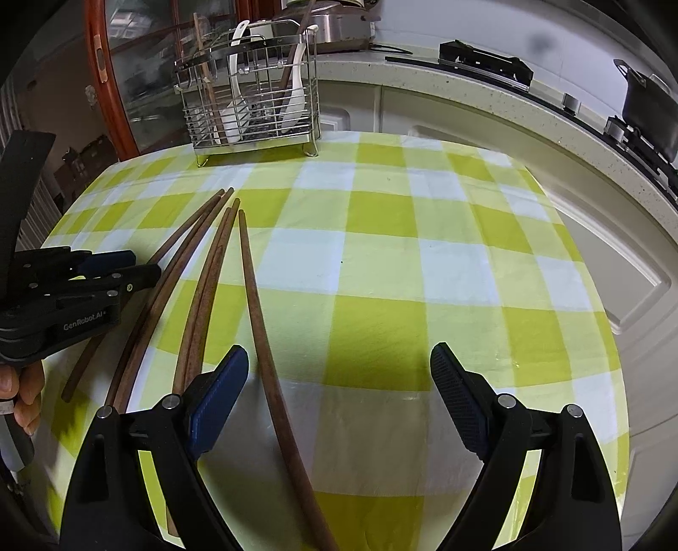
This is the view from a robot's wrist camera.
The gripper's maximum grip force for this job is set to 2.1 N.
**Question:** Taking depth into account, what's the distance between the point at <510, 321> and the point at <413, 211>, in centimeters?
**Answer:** 12.1

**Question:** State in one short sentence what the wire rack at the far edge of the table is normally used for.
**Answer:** It is used for holding and draining utensils.

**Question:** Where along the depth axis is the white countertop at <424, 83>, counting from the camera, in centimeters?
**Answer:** 29.1

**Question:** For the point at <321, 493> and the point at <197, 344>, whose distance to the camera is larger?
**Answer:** point at <197, 344>

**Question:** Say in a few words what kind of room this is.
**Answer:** A home kitchen

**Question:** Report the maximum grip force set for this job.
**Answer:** 2.1 N

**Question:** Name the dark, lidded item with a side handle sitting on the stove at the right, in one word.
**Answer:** Pot

